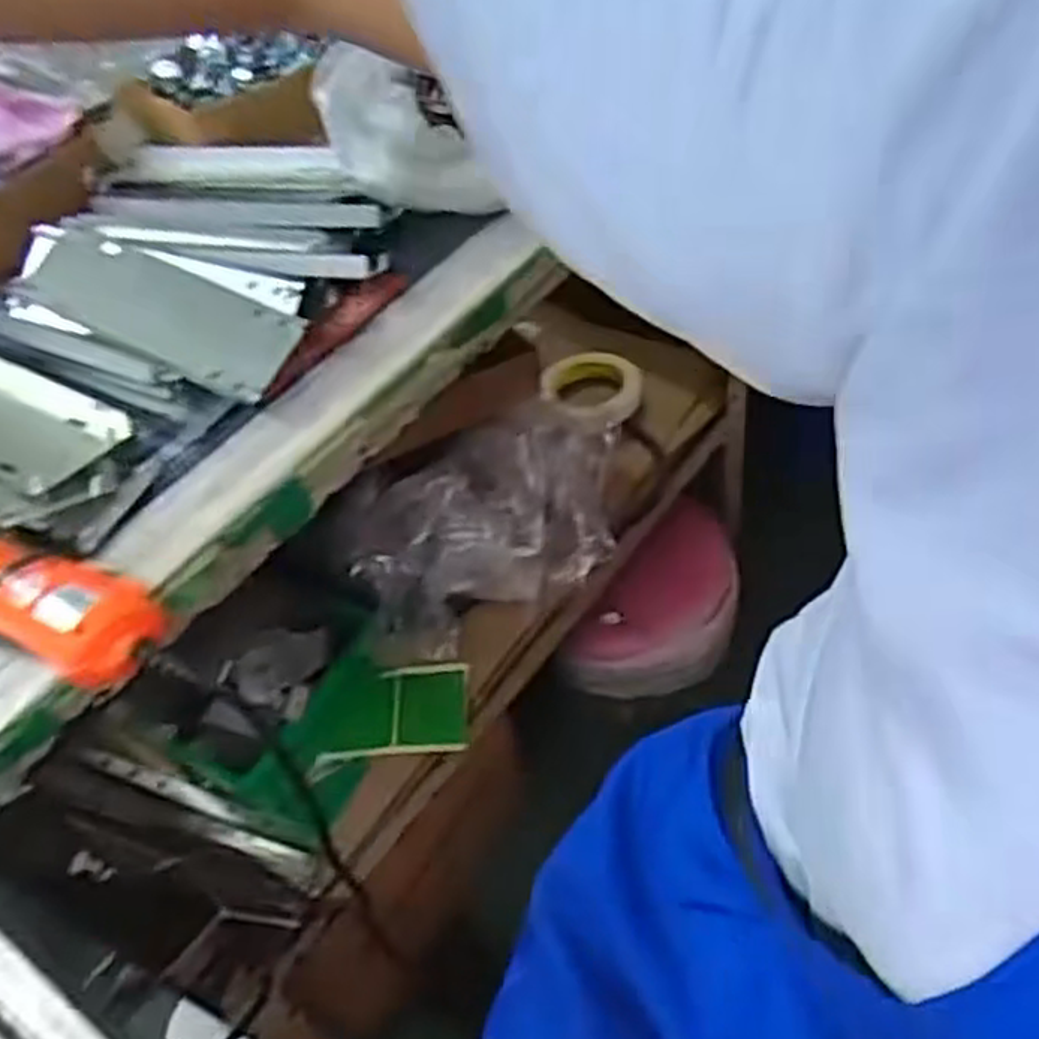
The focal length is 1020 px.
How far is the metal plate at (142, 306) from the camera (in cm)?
61.4
